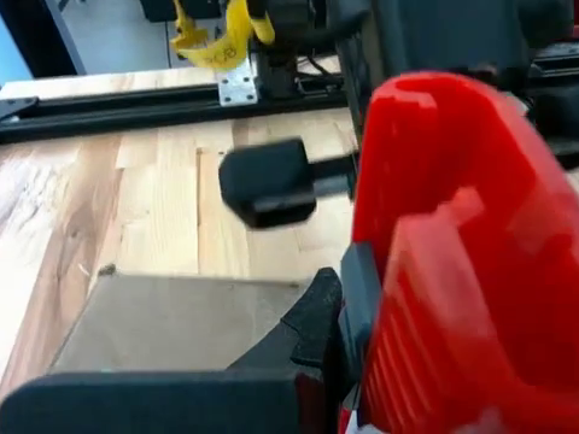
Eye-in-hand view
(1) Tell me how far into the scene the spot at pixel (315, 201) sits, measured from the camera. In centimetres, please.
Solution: It's roughly 21 cm from the lens.
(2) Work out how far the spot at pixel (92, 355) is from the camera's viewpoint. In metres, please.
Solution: Roughly 0.31 m.
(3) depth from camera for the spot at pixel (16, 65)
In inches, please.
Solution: Somewhere near 36 in.
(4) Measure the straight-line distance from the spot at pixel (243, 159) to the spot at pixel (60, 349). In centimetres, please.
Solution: I'd say 24 cm.
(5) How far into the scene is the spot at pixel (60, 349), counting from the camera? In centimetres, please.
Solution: Roughly 31 cm from the viewpoint.
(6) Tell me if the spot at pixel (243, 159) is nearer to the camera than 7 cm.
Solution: no
